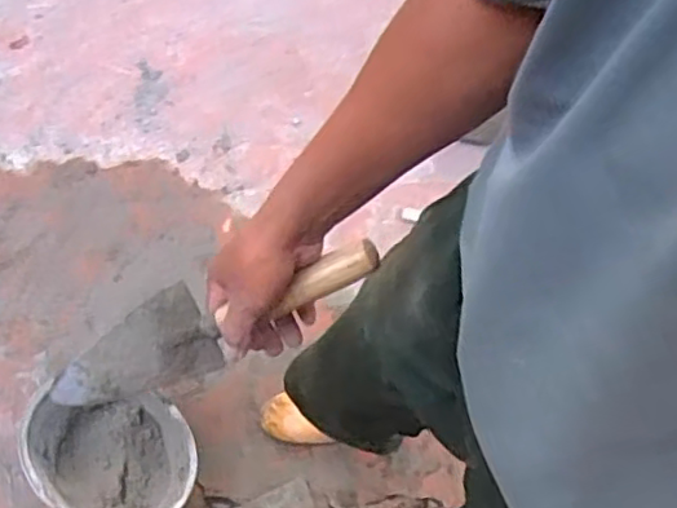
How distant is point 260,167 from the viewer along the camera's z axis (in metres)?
1.54

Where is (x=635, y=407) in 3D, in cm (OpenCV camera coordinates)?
(11.4, 6.2, 31.5)

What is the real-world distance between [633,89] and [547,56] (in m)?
0.04

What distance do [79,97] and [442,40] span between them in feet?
4.21

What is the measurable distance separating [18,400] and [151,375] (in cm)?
77.4

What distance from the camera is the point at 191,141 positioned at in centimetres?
155.7

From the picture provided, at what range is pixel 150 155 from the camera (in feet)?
5.03

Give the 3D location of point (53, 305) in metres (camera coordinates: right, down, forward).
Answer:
(-0.544, 0.098, 1.359)

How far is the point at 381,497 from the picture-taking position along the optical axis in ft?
4.34

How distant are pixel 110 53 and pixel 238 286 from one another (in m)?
1.25

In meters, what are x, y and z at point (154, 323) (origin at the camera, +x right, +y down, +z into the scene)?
(-0.165, 0.062, 0.646)

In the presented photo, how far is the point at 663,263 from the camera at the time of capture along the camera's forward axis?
273 mm

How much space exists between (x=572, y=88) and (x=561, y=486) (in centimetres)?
19.4

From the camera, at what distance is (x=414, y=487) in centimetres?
133.4

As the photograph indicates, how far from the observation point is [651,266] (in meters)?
0.28

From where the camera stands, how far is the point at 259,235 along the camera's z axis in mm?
540

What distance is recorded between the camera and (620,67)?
26.3 cm

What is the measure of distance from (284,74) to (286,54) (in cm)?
5.2

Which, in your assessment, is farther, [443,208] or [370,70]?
[443,208]
